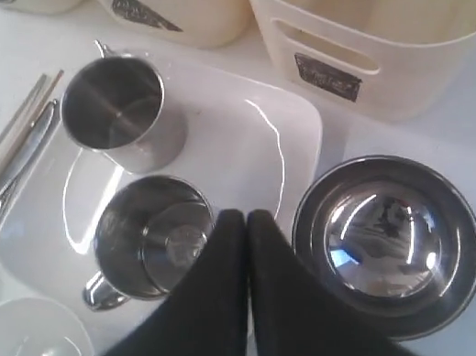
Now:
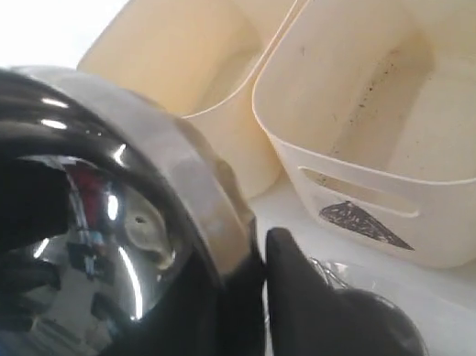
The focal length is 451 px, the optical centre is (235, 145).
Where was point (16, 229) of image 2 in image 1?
out of view
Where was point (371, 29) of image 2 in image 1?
out of view
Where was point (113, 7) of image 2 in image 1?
out of view
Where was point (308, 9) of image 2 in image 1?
out of view
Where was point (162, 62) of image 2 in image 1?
out of view
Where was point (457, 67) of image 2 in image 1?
out of view
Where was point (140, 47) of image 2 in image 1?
out of view
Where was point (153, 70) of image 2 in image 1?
out of view
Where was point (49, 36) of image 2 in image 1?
out of view
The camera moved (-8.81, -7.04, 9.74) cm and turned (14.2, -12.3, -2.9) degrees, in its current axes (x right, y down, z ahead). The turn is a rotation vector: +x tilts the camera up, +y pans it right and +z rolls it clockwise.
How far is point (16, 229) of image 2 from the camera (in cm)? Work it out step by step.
Match in image 1: out of view, so can't triangulate
Depth: about 14.4 cm
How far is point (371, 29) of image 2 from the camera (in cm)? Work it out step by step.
Match in image 1: out of view, so can't triangulate
Depth: about 46.6 cm
